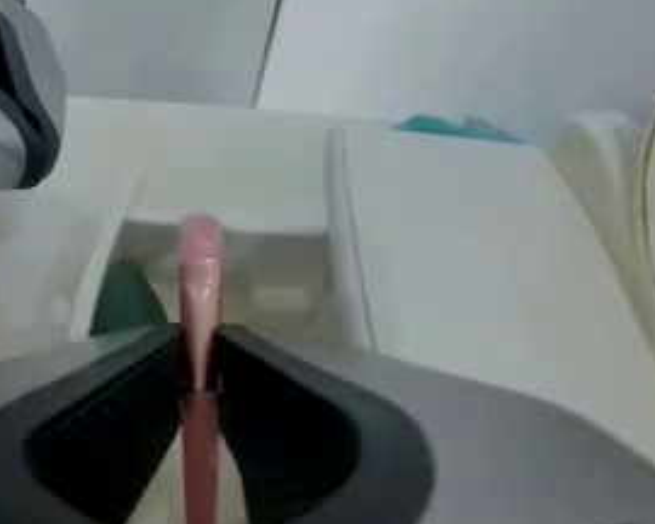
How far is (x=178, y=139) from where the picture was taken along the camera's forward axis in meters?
0.234

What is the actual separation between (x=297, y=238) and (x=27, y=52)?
128 millimetres

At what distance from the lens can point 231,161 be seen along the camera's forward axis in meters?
0.242

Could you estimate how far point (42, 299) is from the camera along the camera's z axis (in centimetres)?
15.5

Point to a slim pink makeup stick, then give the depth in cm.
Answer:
(197,413), 11.7 cm

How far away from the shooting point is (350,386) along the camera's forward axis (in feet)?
0.262

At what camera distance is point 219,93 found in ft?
2.776

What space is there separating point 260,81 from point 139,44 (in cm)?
32.4

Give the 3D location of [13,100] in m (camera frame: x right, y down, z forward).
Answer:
(-0.092, -0.043, 0.074)

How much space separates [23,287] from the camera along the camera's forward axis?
0.501 feet

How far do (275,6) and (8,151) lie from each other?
0.799 m

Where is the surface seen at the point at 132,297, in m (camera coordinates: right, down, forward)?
(-0.075, 0.018, 0.135)

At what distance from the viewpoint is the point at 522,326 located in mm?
132

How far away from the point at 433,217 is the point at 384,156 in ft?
0.101

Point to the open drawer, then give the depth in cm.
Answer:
[280, 236], 15.0 cm

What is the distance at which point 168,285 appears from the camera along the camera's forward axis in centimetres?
15.7

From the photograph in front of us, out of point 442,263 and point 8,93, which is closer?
point 8,93

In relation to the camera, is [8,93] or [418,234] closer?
[8,93]

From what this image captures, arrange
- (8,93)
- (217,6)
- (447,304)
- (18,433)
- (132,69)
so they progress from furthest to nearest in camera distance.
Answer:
(132,69), (217,6), (447,304), (8,93), (18,433)
